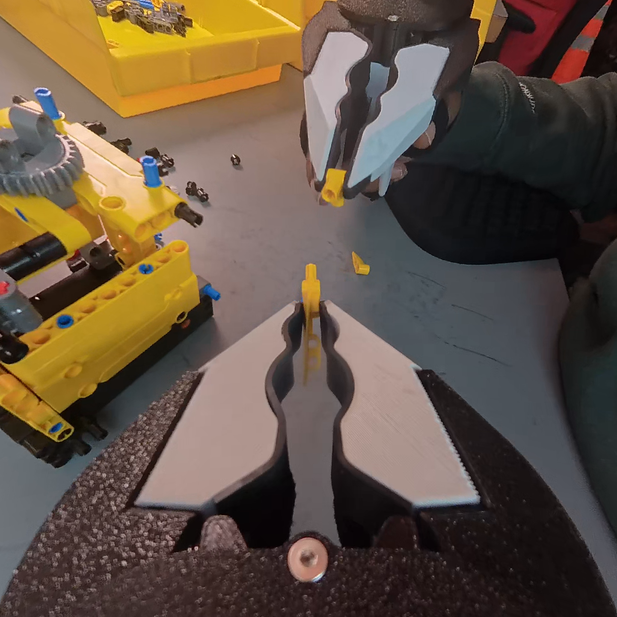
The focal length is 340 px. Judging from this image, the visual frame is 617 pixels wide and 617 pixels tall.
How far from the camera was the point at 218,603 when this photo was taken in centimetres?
4.4

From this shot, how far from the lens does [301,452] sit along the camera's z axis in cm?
17.0

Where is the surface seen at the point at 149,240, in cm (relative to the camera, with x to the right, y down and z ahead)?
(-6.9, -2.8, 15.6)

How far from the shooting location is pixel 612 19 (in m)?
2.65

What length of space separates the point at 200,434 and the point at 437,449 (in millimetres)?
52

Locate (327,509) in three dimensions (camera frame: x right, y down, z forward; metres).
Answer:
(0.009, 0.097, 0.156)

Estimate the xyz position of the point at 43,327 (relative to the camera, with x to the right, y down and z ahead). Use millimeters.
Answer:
(-84, 7, 112)

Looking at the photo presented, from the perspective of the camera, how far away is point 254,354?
0.338 feet

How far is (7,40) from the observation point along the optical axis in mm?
350

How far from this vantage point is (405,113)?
165 millimetres

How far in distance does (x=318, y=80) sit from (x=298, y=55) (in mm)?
263

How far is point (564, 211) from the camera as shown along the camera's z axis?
12.96 inches

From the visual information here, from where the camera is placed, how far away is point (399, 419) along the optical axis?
79mm

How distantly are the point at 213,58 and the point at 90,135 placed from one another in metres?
0.24

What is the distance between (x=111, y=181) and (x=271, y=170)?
0.21 metres

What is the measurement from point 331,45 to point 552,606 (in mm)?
234

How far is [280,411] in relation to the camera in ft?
0.28
